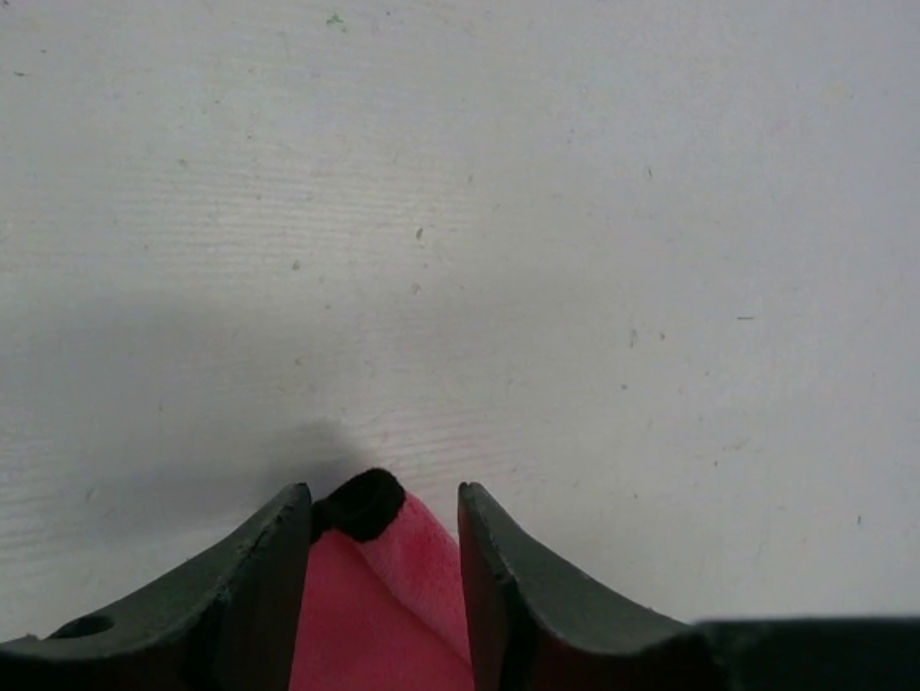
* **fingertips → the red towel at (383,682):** 108 mm.
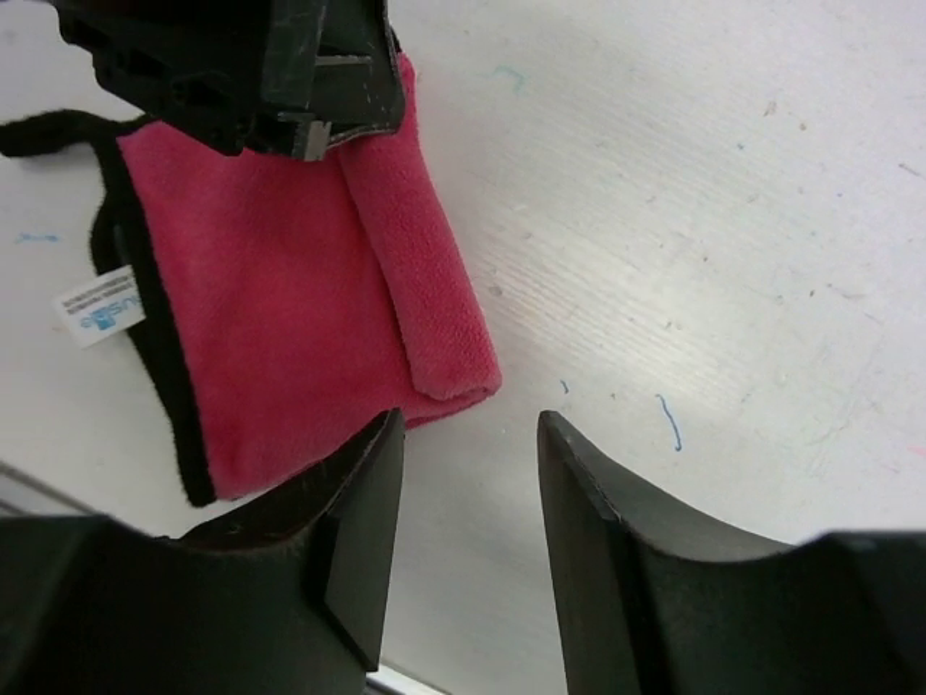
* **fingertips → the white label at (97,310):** 165 mm.
